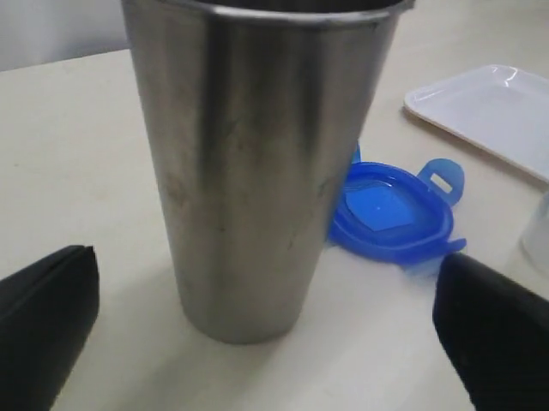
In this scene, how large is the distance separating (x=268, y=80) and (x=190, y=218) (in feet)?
0.19

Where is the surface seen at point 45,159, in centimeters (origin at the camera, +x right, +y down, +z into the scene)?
(-14.8, -1.8, 27.8)

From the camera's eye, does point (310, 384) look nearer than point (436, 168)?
Yes

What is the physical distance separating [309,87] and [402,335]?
13.9cm

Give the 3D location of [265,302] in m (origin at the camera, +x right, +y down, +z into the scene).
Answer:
(-0.003, 0.046, 0.165)

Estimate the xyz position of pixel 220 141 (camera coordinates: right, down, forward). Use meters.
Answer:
(-0.014, -0.012, 0.112)

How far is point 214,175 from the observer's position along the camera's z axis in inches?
4.76

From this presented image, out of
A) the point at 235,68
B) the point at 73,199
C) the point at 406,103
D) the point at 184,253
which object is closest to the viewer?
the point at 235,68

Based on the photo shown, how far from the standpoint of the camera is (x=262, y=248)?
141 millimetres

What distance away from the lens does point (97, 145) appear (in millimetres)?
294

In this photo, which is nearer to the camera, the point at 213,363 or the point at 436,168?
the point at 213,363

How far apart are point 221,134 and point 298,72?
0.086ft

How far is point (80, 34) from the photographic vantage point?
408 mm

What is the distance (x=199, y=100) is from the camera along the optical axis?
0.347 ft

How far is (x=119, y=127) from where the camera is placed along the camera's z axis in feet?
1.03

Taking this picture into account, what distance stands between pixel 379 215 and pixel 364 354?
8.6cm

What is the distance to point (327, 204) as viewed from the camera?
0.14m

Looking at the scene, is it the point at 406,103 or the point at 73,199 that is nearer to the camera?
the point at 73,199

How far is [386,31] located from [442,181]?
0.20m

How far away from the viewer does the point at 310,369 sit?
0.572 ft

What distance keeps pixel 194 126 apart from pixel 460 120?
288 mm

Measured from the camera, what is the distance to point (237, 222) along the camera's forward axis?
132mm

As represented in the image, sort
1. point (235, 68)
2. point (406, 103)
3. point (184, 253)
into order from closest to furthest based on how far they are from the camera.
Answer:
point (235, 68) → point (184, 253) → point (406, 103)
